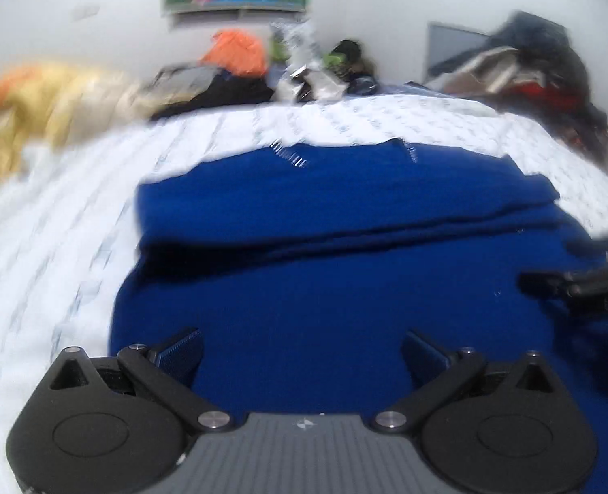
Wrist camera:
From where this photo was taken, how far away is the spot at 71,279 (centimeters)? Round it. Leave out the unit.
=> 18
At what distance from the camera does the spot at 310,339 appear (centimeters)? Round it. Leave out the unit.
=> 14
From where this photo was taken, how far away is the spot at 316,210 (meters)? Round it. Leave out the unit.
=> 0.23
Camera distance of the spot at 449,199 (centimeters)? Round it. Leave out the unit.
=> 25
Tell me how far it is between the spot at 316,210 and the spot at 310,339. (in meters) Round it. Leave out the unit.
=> 0.11
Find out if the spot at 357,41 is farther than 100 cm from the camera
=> yes
